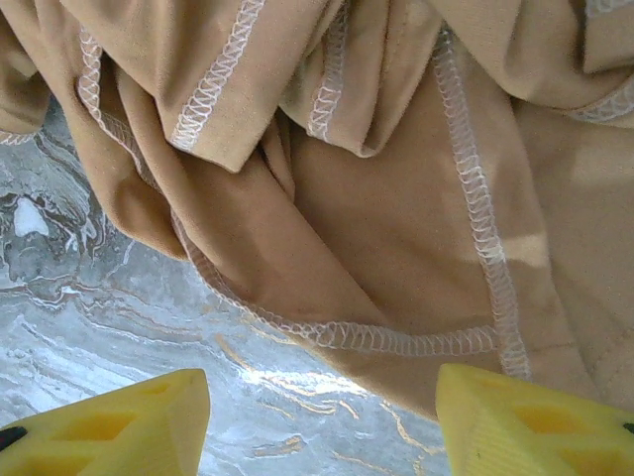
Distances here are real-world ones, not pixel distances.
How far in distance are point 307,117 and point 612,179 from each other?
8.3cm

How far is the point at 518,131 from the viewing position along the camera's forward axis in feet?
0.340

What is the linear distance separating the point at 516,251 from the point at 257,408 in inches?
4.28

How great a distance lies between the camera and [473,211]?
0.108m

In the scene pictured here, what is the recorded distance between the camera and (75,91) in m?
0.112

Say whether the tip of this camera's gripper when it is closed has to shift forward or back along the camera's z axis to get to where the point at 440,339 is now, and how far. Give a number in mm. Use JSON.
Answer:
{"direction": "forward", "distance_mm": 19}

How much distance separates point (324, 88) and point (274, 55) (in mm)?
19

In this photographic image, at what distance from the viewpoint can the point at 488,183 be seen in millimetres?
106

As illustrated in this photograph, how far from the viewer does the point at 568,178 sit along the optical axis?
0.103 meters

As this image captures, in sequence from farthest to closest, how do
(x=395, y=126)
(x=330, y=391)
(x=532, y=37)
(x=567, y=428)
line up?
(x=330, y=391)
(x=395, y=126)
(x=532, y=37)
(x=567, y=428)

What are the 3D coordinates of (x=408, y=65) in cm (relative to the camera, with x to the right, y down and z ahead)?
(2.4, -4.7, 10.4)

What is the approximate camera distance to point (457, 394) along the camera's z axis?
81mm

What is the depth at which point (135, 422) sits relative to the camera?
6.6 cm

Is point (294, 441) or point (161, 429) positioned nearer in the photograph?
point (161, 429)

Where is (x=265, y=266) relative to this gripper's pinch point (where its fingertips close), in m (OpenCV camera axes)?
(-0.016, -0.027, 0.018)

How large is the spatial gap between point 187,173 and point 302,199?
0.035 meters

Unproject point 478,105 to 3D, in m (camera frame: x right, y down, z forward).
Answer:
(0.044, -0.036, 0.105)

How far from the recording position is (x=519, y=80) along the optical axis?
9.5 centimetres

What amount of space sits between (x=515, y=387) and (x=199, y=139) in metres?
0.093

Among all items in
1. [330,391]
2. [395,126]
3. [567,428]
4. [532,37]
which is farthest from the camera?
[330,391]

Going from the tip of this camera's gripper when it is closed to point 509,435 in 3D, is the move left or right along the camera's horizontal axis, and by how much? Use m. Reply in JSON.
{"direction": "right", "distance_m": 0.029}

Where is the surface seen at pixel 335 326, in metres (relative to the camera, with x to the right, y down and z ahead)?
(0.005, 0.024, 0.104)

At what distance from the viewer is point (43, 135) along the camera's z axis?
0.535 ft

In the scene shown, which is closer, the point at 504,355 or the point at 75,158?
the point at 504,355

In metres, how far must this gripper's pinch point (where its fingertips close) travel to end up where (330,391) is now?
0.048

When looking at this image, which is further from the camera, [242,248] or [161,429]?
[242,248]

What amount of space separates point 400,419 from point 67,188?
161 millimetres
